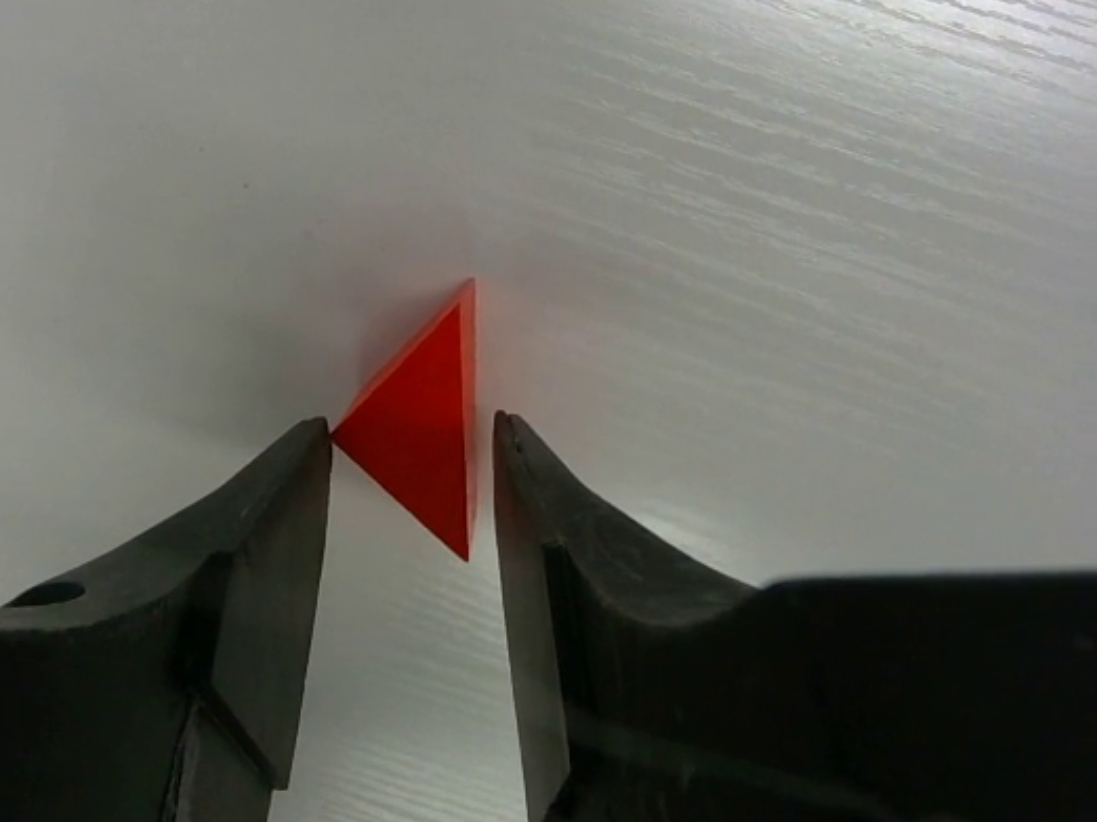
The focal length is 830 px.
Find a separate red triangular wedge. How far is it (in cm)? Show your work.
Pixel: (431, 432)
Edge pixels: (341, 420), (473, 420)
Apparent size = 473 − 341 = 132 px
True size ≈ 2.3 cm
Distance = focal length × true size / apparent size = 830 × 2.3 / 132 = 14.5 cm
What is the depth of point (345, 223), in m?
0.164
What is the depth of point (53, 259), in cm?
17.3
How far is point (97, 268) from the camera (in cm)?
17.3
